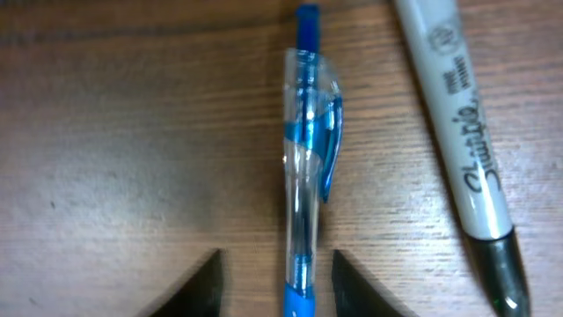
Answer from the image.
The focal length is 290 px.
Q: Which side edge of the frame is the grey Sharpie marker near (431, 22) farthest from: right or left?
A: Left
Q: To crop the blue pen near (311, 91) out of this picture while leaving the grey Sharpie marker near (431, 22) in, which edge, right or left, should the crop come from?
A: Left
